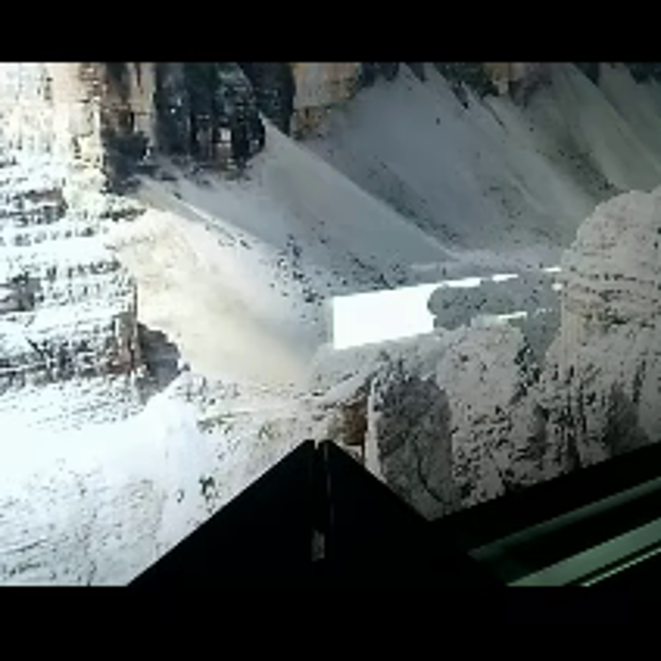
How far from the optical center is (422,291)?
22.64 inches

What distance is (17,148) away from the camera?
0.408 metres

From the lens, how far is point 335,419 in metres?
0.550

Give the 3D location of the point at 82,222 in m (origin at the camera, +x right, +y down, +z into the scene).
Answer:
(-0.144, -0.063, 0.432)

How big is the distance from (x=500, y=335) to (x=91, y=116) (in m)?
0.366

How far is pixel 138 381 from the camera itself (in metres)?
0.464

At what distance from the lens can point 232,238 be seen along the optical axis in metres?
0.485

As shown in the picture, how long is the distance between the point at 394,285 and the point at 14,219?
0.270 m

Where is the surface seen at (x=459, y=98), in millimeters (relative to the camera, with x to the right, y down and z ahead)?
(97, -175, 568)

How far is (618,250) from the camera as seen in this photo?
0.694 meters

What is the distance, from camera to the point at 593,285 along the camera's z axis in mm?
682

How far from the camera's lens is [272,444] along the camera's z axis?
523 millimetres

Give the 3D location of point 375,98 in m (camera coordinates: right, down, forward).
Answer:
(0.032, -0.163, 0.528)

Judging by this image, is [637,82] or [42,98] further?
[637,82]

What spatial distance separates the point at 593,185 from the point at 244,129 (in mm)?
339

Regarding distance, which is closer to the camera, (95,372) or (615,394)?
(95,372)

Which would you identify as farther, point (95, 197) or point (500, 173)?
point (500, 173)

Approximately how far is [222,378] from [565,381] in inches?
13.35

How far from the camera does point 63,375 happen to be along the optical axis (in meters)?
0.439

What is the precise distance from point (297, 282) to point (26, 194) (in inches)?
7.25

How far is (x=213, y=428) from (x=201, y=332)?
6.7 centimetres
